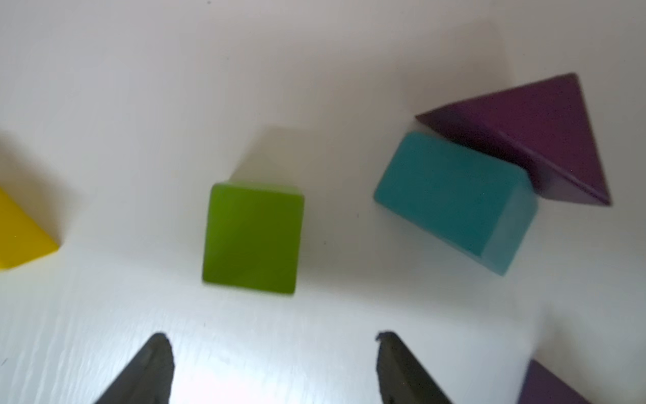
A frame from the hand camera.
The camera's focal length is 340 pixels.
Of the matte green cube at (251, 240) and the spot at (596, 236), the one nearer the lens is the matte green cube at (251, 240).
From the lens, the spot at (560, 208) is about 152 mm away.
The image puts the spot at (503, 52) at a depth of 144 mm.
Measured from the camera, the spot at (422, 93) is 140 mm away.
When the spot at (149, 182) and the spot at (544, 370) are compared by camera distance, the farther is the spot at (544, 370).
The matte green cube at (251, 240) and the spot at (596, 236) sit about 135 mm from each other.
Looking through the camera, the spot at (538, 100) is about 119 mm away.
